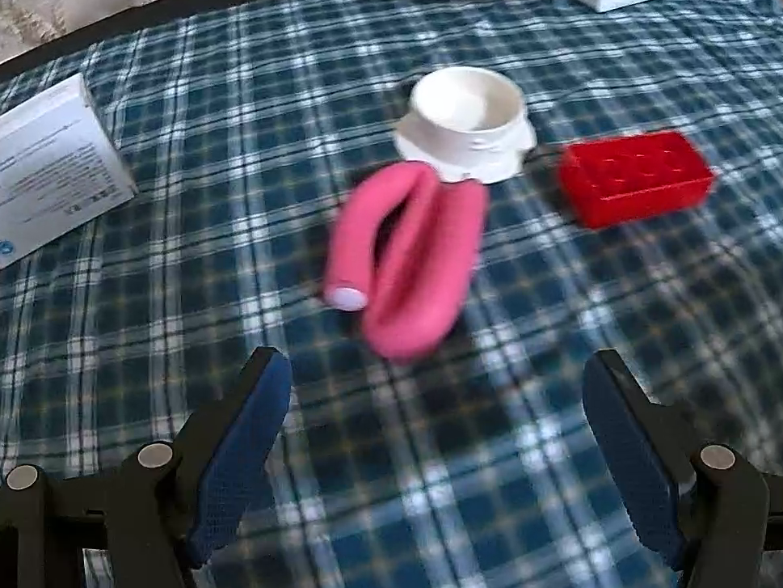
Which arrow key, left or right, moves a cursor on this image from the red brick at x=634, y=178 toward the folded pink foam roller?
left

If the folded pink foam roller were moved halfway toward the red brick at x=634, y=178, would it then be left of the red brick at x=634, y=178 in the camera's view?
yes

